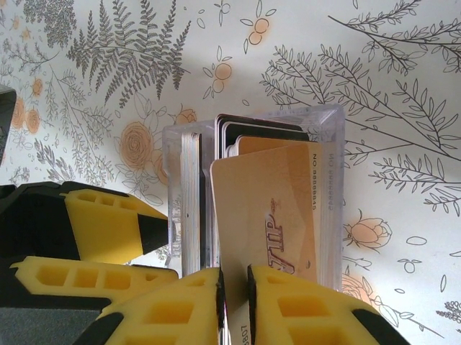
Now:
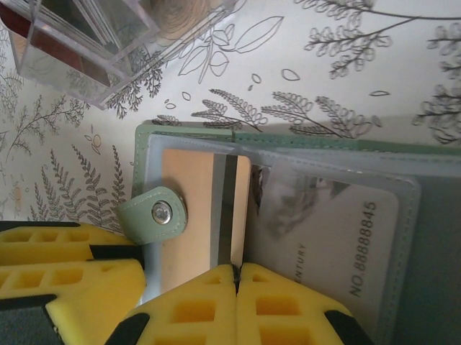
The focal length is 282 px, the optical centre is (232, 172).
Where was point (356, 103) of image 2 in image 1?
out of view
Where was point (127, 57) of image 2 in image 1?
hidden
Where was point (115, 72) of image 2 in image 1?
hidden
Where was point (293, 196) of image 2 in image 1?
out of view
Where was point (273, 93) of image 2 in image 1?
out of view
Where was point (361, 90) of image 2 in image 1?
out of view
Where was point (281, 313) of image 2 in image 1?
on the gripper
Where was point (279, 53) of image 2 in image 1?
out of view
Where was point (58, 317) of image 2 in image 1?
out of view
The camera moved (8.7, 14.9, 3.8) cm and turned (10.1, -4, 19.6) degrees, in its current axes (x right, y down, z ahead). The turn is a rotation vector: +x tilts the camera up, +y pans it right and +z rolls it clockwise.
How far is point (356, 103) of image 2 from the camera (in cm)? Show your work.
Match in image 1: out of view, so can't triangulate
Estimated depth ~ 8.6 cm
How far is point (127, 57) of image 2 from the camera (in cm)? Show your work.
Match in image 1: hidden, so can't triangulate
Estimated depth ~ 12.2 cm
